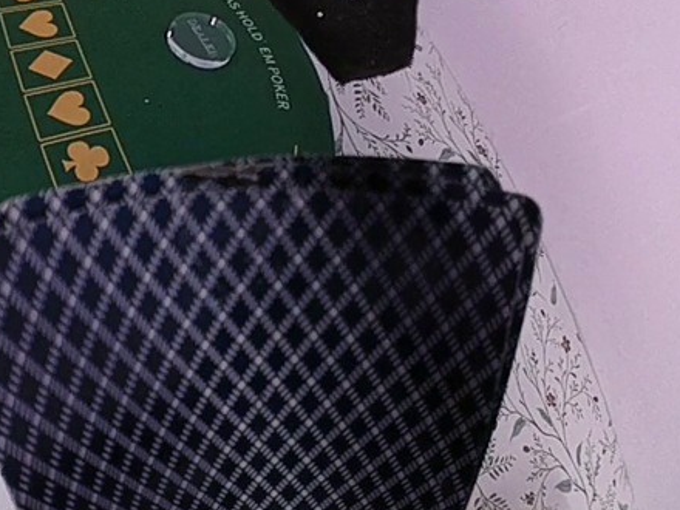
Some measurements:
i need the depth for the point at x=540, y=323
Along the camera's viewing axis, the point at x=540, y=323 is 53.0 centimetres out.

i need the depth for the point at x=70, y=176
Along the camera's viewing axis, the point at x=70, y=176 is 31.5 centimetres out.

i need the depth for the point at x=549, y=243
Along the camera's viewing axis, the point at x=549, y=243 is 58.1 centimetres out.

